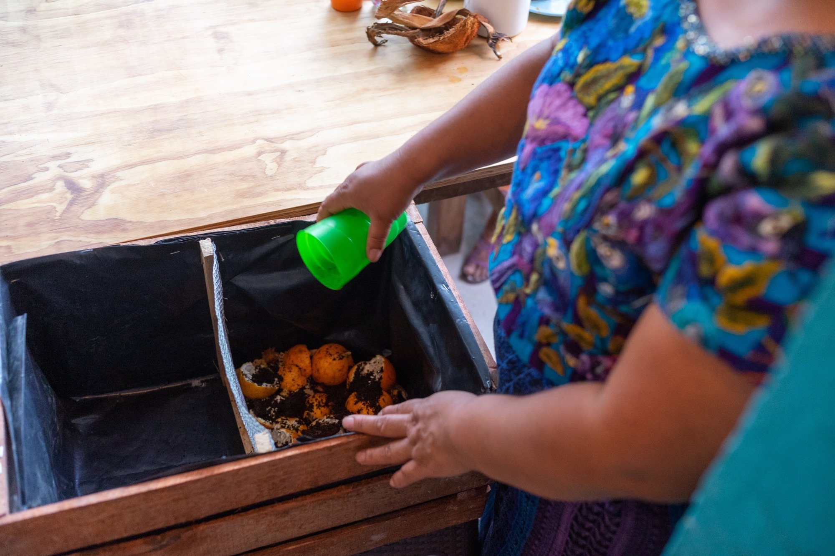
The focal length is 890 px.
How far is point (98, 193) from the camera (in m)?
0.909
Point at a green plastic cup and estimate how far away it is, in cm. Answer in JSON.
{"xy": [339, 246], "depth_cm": 78.4}
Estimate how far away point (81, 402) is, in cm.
89.9
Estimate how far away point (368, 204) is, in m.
0.778
